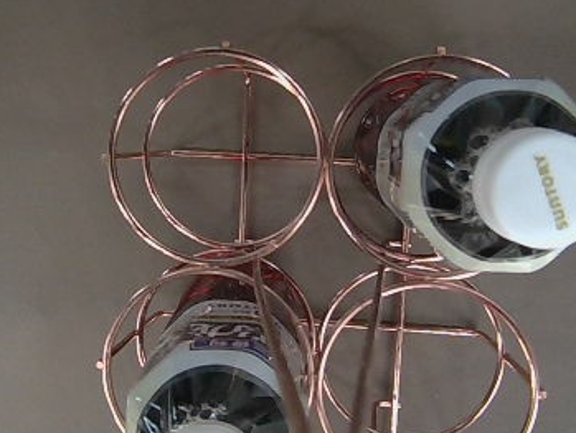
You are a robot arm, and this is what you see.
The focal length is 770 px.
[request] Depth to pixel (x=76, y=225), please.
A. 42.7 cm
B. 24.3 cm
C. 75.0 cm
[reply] A.
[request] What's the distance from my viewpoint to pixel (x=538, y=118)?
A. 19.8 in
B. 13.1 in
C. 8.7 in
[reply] C.
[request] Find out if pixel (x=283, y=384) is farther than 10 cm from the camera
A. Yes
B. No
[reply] A.
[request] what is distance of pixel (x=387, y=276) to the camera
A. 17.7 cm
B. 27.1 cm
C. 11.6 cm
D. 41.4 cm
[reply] D.
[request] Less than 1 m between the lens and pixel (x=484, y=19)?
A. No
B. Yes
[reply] B.
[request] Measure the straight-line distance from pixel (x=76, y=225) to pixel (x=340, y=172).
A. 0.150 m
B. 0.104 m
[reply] A.
